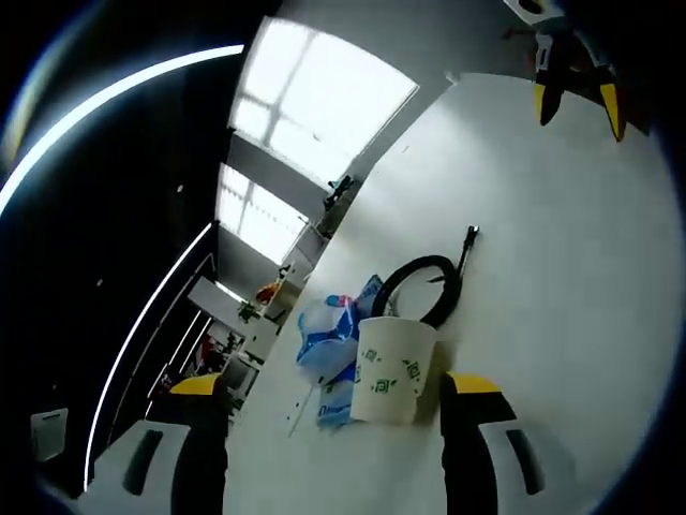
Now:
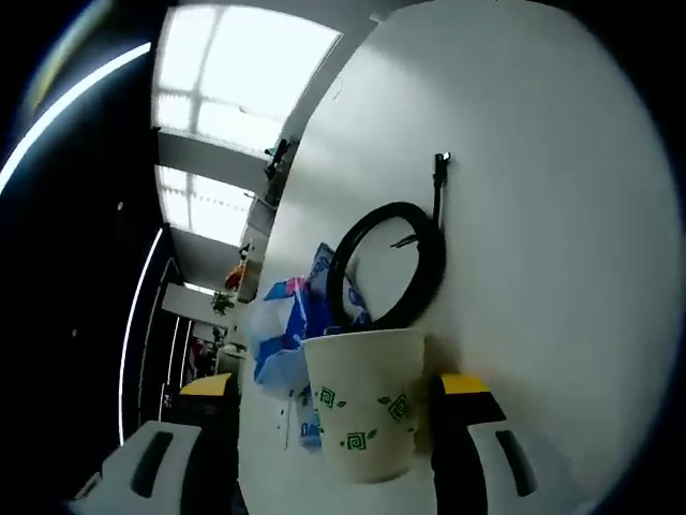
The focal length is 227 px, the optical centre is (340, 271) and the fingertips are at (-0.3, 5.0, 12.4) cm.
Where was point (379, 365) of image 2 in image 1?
[411, 341]
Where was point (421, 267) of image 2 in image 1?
[443, 298]
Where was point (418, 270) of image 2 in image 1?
[440, 299]
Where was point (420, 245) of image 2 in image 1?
[445, 284]
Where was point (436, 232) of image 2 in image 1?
[457, 278]
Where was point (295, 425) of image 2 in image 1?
[313, 408]
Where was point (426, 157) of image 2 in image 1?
[463, 225]
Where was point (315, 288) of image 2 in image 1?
[360, 307]
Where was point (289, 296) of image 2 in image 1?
[340, 307]
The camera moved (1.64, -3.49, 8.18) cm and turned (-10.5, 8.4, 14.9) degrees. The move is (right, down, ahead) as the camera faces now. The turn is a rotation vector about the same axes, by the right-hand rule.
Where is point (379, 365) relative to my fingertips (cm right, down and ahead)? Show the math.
Match in image 1: (411, 341)
Lens distortion: small
Without the rotation = (411, 341) rotated by (10.5, -8.4, -14.9) degrees = (384, 281)
Shift in y = 281 - 365 = -84 px
Pixels from centre = 281 - 271 = 10 px
Depth = (focal length * move down - pixels from centre * move ahead) / shift = (227 * (-3.49) - 10 * 8.18) / (-84) = (-792.23 - 81.8) / (-84) = -874.03 / (-84) = 10.4 cm
Right of the camera: about 1.9 cm
Down from the camera: about 4.6 cm
From the fingertips = (right, down, depth) - fingertips = (1.9, 4.6, 10.4) - (-0.3, 5.0, 12.4) = (2.2, -0.4, -2.0) cm
Would the fingertips close on that exact spot? maybe
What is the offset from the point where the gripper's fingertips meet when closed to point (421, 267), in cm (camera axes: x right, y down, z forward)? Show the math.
Match in image 1: (443, 298)
Lens distortion: small
Without the rotation = (443, 298) rotated by (10.5, -8.4, -14.9) degrees = (404, 234)
Shift in y = 234 - 267 = -33 px
Pixels from centre = 234 - 271 = -37 px
Depth = (focal length * move down - pixels from centre * move ahead) / shift = (227 * (-3.49) - (-37) * 8.18) / (-33) = (-792.23 - (-302.66)) / (-33) = -489.57 / (-33) = 14.8 cm
Right of the camera: about 5.6 cm
Down from the camera: about -0.3 cm
From the fingertips = (right, down, depth) - fingertips = (5.6, -0.3, 14.8) - (-0.3, 5.0, 12.4) = (5.9, -5.3, 2.4) cm
Would the fingertips close on that exact spot? no
